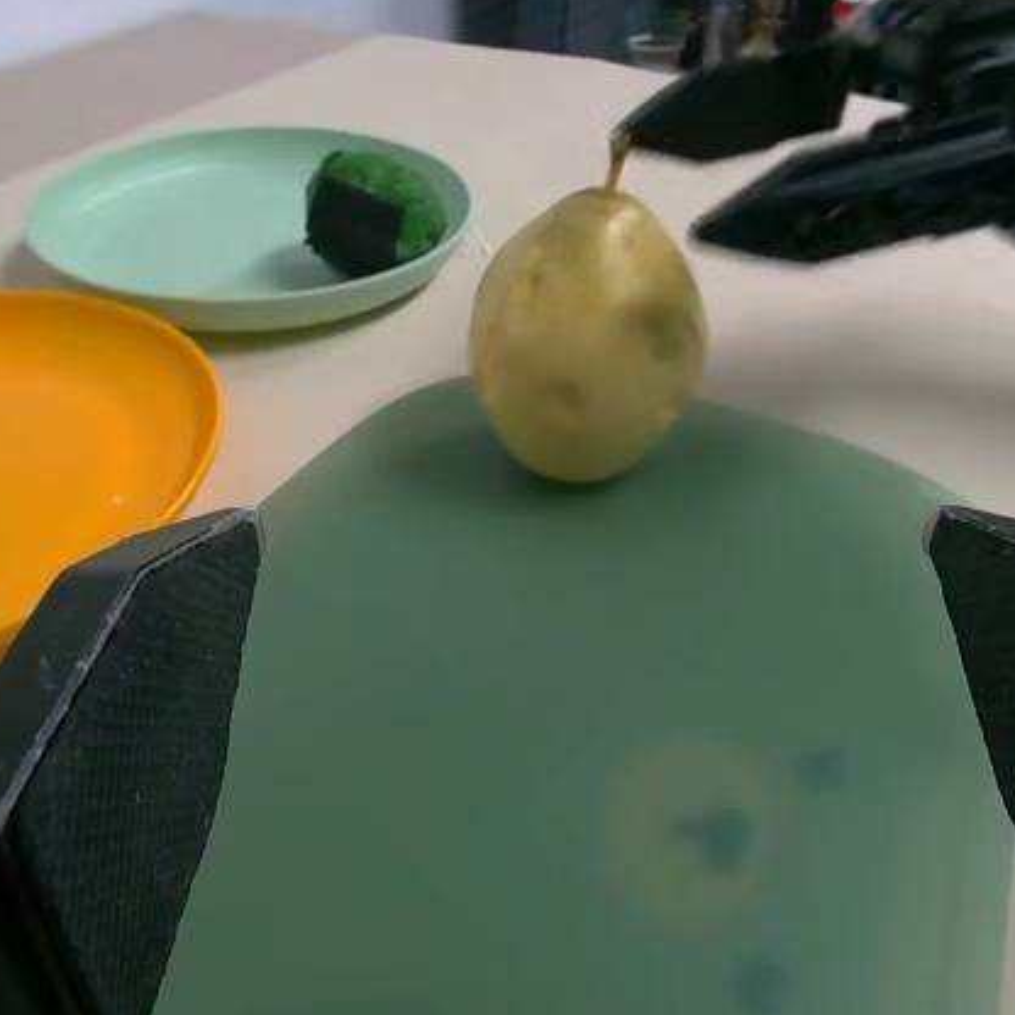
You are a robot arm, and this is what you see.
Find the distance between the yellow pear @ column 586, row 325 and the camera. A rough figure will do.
Roughly 26 cm
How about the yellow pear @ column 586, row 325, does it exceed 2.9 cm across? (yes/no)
Yes
